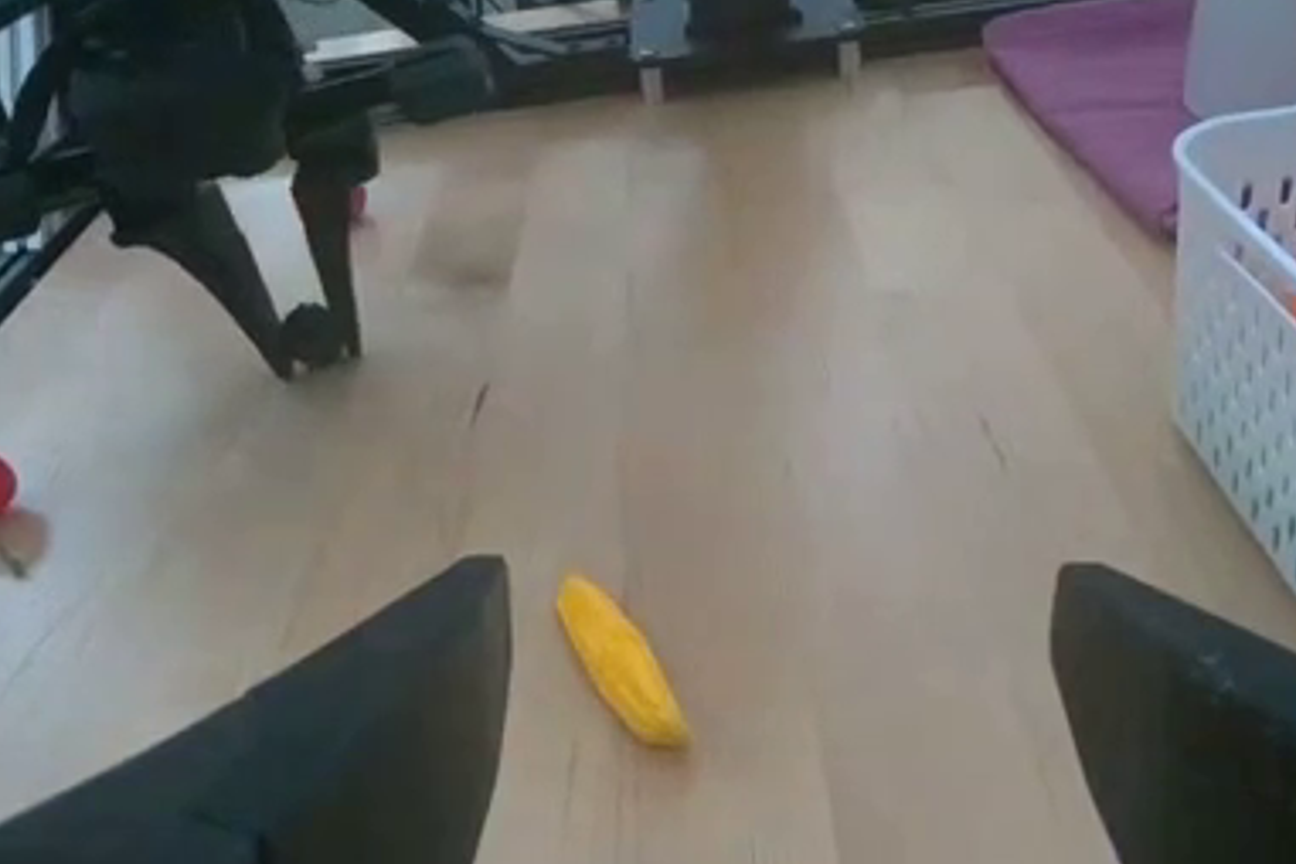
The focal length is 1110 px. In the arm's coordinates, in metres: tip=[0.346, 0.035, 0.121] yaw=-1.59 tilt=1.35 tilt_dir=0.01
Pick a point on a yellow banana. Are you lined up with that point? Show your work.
Yellow banana: at (613, 651)
Going straight down, the gripper lands: below the picture
Offset right in the picture ≈ -0.045 m
Offset up in the picture ≈ 0.118 m
Picture right, in the arm's axes = (cos(yaw), sin(yaw)) = (cos(-1.59), sin(-1.59)) = (-0.019, -1.000)
Picture up, in the arm's axes = (-sin(yaw), cos(yaw)) = (1.000, -0.019)
Move = offset right × picture right + offset up × picture up = -0.045 × (-0.019, -1.000) + 0.118 × (1.000, -0.019) = (0.119, 0.043) m
Goal = tip + move = (0.346, 0.035) + (0.119, 0.043) = (0.465, 0.078) m
Distance to move = √(0.119² + 0.043²) = 0.127 m
Lined up (within 0.02 m)? 0.127 ≥ 0.02, so no
